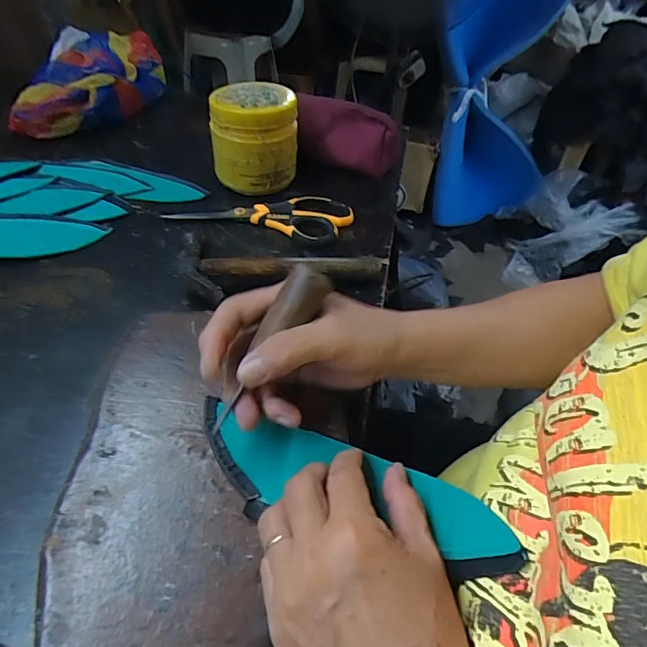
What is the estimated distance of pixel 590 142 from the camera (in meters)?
1.436

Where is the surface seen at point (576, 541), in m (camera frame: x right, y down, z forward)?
(0.095, 0.082, 0.176)

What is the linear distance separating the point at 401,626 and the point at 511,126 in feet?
6.030

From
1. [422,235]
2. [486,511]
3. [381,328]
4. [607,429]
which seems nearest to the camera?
[607,429]

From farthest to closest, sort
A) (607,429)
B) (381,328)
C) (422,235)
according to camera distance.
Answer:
(422,235), (381,328), (607,429)

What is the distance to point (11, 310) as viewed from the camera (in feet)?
1.343

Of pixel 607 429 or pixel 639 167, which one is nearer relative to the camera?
pixel 607 429

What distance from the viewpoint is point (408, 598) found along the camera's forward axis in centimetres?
19.9

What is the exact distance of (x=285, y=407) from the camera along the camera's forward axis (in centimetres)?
29.0

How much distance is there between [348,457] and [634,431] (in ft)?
0.466

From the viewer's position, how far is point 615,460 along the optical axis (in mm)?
182

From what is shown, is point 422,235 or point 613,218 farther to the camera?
point 422,235

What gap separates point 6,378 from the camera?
360mm

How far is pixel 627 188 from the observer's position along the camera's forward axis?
1.460m

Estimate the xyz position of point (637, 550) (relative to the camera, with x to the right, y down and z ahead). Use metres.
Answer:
(0.105, 0.076, 0.156)

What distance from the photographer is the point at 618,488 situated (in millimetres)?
174

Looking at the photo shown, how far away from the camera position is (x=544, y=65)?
154.3 centimetres

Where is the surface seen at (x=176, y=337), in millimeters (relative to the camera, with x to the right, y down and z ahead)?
(-119, 11, 378)

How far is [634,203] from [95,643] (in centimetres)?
172.8

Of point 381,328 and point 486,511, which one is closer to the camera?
point 486,511

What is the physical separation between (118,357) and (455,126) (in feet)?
5.047

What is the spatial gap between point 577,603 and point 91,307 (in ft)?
1.334

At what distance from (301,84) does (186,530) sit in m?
2.140
